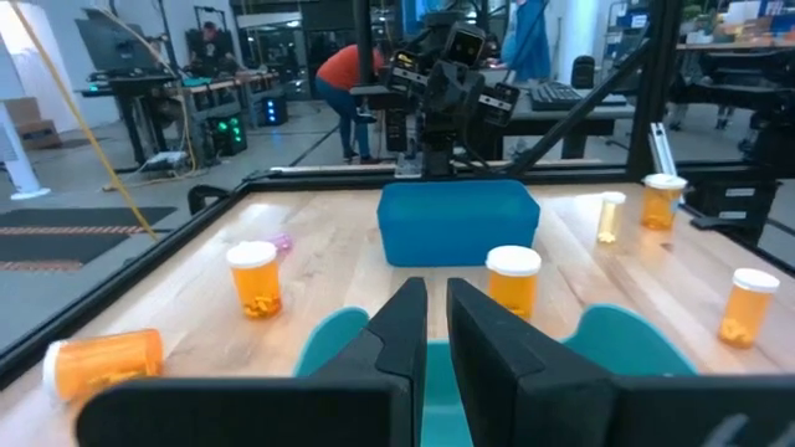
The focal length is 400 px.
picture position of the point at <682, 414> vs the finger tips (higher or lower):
lower
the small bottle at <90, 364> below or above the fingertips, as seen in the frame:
below
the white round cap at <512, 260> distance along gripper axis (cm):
22
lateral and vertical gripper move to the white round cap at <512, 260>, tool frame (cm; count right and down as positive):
8, 9
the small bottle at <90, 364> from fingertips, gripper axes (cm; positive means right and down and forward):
-24, 14, 15
